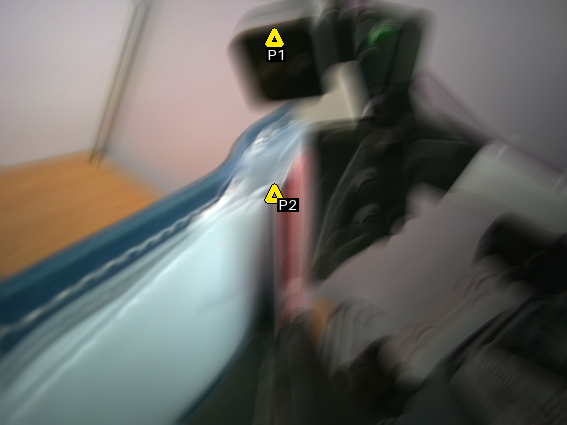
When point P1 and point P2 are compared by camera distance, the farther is point P1.
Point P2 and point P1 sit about 98 mm from each other.
